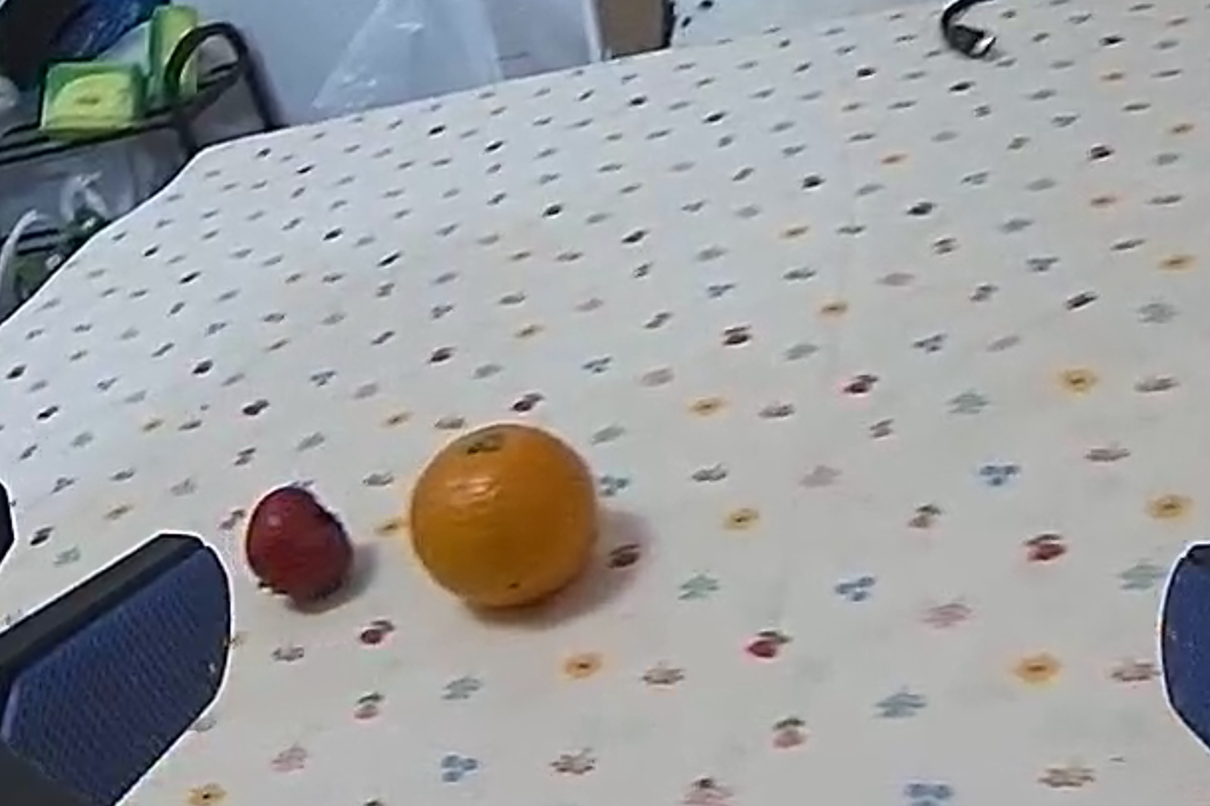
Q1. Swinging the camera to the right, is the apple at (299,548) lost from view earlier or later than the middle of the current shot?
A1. earlier

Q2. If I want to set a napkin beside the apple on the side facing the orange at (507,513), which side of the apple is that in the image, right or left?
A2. right

